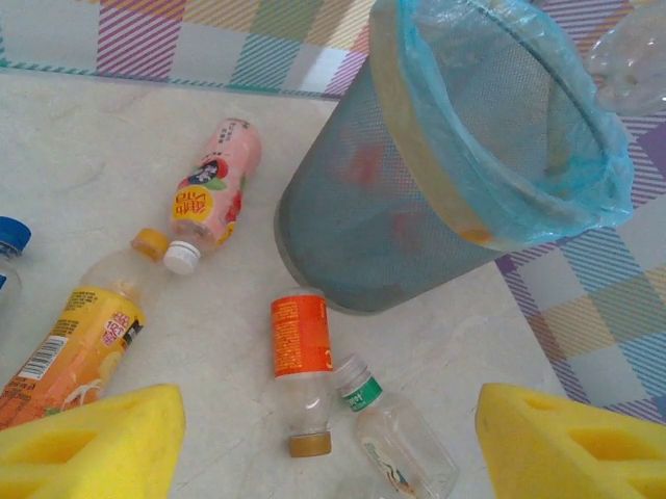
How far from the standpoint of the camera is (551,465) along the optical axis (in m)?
0.06

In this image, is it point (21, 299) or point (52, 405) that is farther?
point (21, 299)

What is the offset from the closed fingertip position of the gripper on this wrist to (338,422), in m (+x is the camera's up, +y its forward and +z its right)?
(-0.147, 0.340, 0.012)

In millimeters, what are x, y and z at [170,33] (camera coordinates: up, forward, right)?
(265, 493, -191)

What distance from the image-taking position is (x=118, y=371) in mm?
355

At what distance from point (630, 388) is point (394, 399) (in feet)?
1.53

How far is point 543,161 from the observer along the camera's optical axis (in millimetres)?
438

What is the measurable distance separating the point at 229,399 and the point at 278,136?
367 mm

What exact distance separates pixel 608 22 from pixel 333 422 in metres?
0.68

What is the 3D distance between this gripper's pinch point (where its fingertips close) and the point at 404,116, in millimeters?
227

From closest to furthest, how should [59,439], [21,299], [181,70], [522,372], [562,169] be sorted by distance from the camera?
[59,439]
[21,299]
[562,169]
[181,70]
[522,372]

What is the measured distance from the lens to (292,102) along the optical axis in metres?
0.64

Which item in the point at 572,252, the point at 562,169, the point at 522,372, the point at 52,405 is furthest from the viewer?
the point at 572,252

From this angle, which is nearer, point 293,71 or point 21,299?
point 21,299

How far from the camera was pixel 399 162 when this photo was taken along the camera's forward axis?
1.043 ft

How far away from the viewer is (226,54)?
554 mm

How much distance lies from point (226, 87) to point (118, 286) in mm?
385

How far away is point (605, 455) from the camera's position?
7.0 cm

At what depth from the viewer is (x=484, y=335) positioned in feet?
2.01

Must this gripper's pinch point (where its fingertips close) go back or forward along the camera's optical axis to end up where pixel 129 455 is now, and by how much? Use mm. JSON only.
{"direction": "back", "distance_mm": 24}

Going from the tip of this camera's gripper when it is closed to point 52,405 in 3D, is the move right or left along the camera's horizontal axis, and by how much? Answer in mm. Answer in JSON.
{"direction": "left", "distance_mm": 187}

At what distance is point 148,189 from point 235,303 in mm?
159

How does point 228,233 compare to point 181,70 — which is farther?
point 181,70

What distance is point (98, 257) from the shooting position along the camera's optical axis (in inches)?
15.39

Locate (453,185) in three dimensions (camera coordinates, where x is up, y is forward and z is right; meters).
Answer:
(0.044, 0.277, 0.086)

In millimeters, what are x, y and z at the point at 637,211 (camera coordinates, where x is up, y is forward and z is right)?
(58, 599, 460)

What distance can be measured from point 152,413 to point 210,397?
33.2cm
